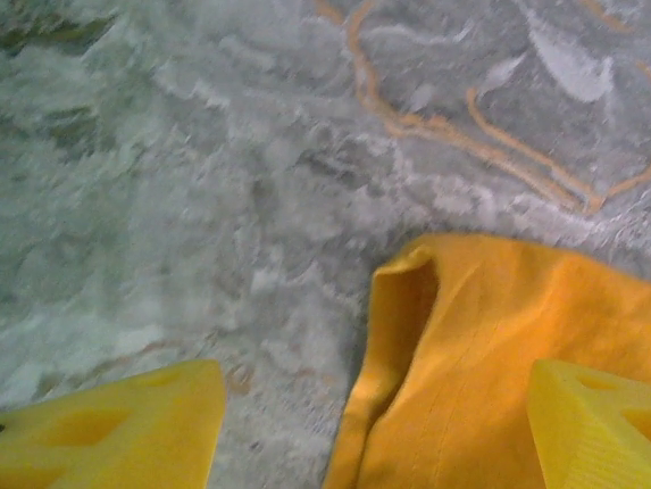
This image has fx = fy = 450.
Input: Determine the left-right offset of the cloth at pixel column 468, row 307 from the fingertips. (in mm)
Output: 24 millimeters to the right to line up with the cloth at pixel column 468, row 307.
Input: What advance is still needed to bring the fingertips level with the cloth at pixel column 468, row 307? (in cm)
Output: Looks like 2.4 centimeters.
